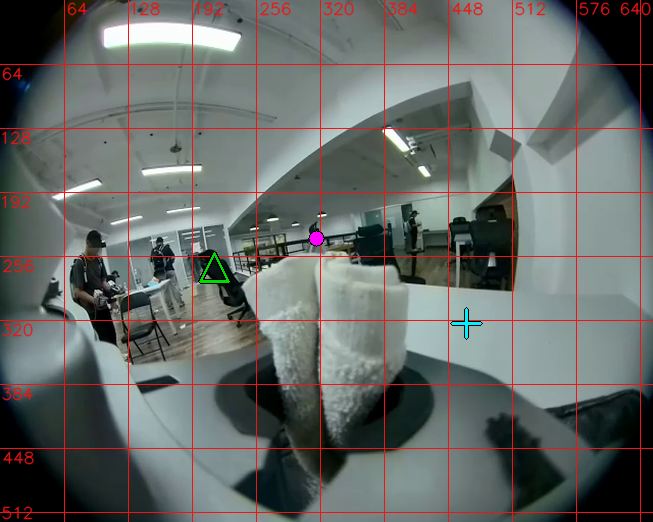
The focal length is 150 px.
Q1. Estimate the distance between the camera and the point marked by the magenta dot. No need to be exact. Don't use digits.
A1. two hundred twelve centimetres

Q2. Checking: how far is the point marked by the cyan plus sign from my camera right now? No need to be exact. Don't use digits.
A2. twenty-seven centimetres

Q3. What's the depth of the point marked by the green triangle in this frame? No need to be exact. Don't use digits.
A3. one hundred sixty-one centimetres

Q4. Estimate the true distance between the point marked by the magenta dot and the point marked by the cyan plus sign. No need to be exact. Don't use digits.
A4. one hundred ninety-seven centimetres

